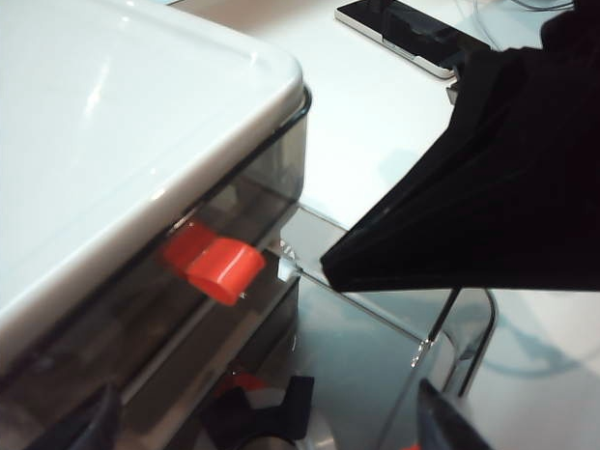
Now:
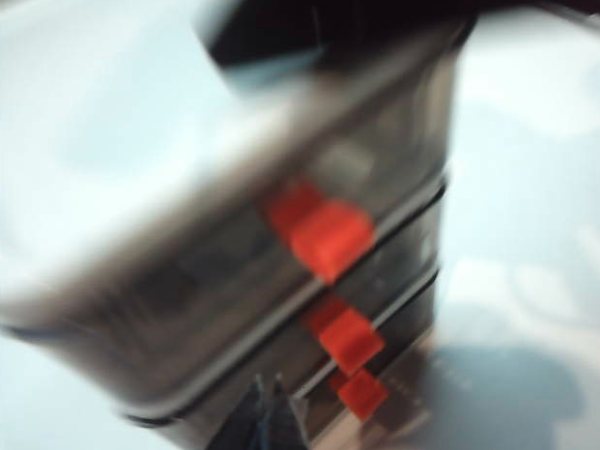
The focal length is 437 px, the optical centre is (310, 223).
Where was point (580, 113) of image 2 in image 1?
[414, 131]
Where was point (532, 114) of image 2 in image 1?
[377, 129]
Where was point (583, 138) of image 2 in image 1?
[414, 154]
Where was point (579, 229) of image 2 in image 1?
hidden
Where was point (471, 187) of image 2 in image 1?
[322, 192]
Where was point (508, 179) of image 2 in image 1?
[354, 186]
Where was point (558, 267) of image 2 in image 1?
hidden
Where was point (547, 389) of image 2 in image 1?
[370, 369]
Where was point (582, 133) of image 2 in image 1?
[414, 149]
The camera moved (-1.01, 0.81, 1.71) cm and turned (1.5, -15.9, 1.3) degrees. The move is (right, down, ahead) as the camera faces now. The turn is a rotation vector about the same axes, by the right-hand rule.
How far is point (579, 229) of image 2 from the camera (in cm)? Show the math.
In image 1: hidden, so can't triangulate
Estimated depth ≈ 25.6 cm
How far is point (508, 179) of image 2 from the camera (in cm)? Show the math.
In image 1: (354, 186)
Lens distortion: small
Corrected for the turn = (354, 186) rotated by (-1.5, 15.9, -1.3) degrees = (482, 193)
Parallax in x = 482 − 508 = -26 px
Pixels from centre = 482 − 310 = 172 px
Depth = (focal length × move right − pixels from centre × move ahead) / parallax = (437 × (-1.01) − 172 × 1.71) / (-26) = (-441.37 − 294.12) / (-26) = -735.49 / (-26) = 28.3 cm
